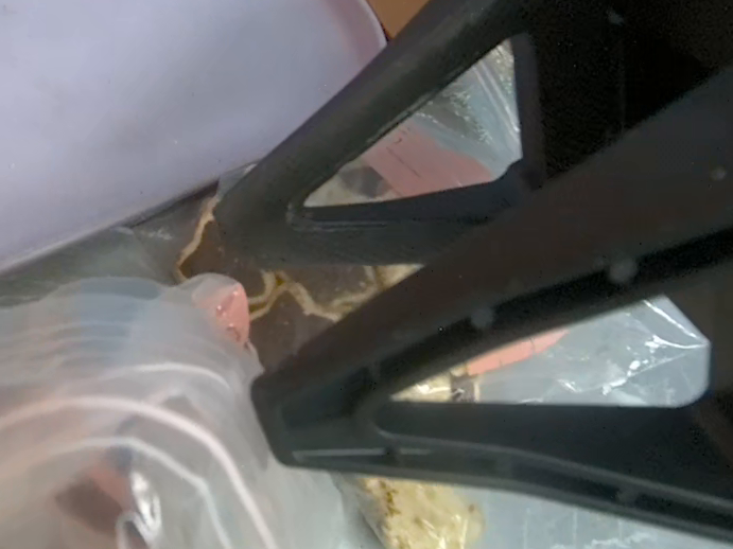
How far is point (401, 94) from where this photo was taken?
0.13m

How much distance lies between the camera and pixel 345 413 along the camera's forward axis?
0.340 feet

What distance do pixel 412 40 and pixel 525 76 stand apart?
22mm

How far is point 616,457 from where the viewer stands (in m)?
0.11

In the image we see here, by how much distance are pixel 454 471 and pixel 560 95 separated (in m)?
0.07

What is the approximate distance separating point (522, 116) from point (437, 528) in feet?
0.37

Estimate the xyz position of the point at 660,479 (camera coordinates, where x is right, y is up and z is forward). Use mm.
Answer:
(37, -25, 108)

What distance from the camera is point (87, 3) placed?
0.739 feet

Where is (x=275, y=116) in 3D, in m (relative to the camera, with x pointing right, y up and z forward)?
(-0.033, 0.052, 0.246)

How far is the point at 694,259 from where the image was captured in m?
0.09

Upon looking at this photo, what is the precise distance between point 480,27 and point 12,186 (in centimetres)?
13.9

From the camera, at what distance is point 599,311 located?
0.306ft

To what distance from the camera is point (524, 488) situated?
0.11 meters

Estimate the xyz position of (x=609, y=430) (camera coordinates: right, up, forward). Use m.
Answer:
(0.031, -0.020, 0.111)

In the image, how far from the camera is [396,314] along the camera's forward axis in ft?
0.32

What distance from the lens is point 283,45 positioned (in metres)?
0.26
